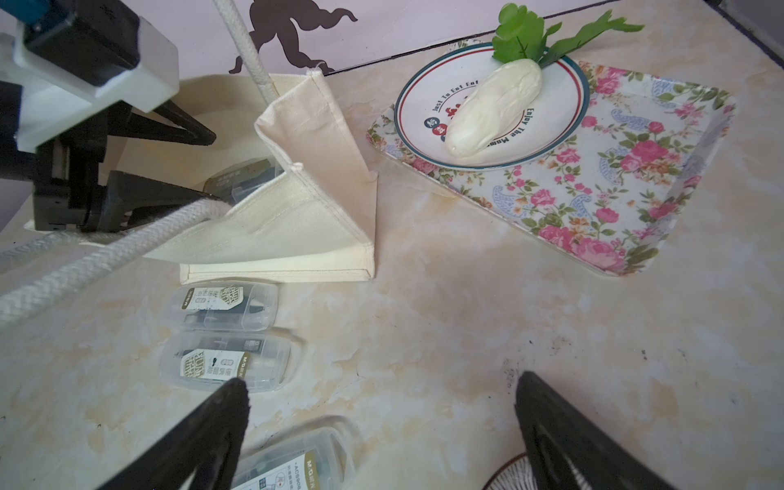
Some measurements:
The floral tray at [600, 198] doesn't move, so does the plate at [439, 87] have to travel farther from the camera or closer to the camera to get to it? Closer.
The floral tray at [600, 198] remains still. In the picture, must the plate at [439, 87] travel down or up to get to it? Down.
What horizontal direction, left or right, takes the plate at [439, 87] to the floral tray at [600, 198] in this picture? Right.
